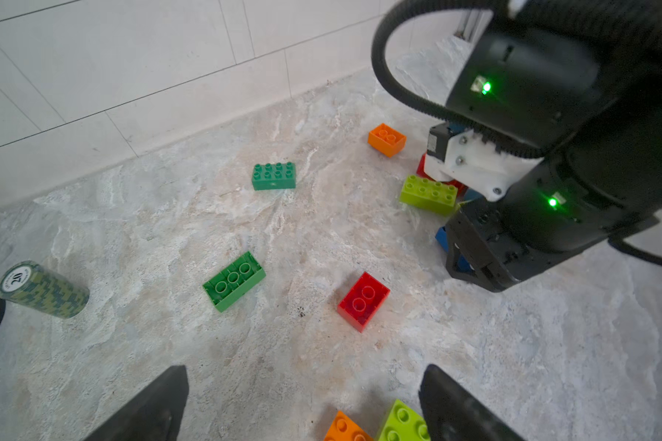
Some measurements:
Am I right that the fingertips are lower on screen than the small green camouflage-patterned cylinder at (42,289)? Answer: Yes.
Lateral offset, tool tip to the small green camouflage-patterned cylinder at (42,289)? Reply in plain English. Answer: The left/right displacement of the small green camouflage-patterned cylinder at (42,289) relative to the tool tip is 10.6 inches left.
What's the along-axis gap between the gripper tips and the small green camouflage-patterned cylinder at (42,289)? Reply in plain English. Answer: The small green camouflage-patterned cylinder at (42,289) lies ahead of the gripper tips, along the gripper axis, by 5.6 inches.
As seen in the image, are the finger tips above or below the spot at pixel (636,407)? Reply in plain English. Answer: The finger tips appear above the spot at pixel (636,407) in the image.
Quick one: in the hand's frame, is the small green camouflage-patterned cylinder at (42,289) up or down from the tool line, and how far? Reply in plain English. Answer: For the arm to point straight at the small green camouflage-patterned cylinder at (42,289), its up/down shift in the gripper's own frame is 3.0 inches down.
